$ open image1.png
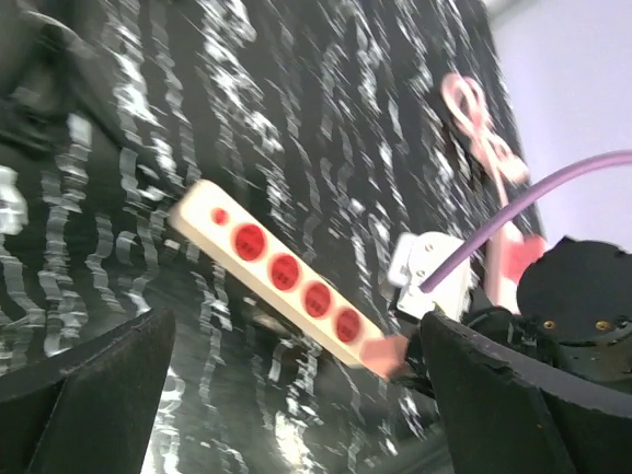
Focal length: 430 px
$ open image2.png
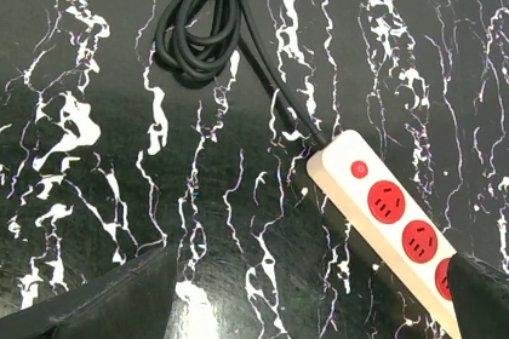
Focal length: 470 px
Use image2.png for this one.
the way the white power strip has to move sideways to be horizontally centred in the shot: left.
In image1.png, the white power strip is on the left.
